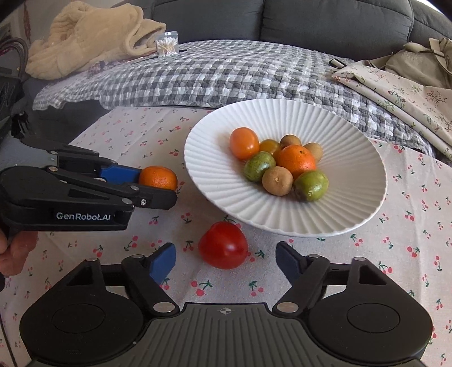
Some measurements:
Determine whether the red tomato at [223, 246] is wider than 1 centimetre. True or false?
true

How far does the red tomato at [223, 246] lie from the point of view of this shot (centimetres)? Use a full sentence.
The distance between the lens and the red tomato at [223, 246] is 14.8 centimetres.

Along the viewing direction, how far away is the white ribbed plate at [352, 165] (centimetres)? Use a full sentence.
The white ribbed plate at [352, 165] is at a depth of 20.4 centimetres.

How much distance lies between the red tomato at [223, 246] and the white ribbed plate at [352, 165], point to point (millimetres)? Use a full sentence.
Measured in 3D, the distance from the red tomato at [223, 246] to the white ribbed plate at [352, 165] is 169 millimetres.

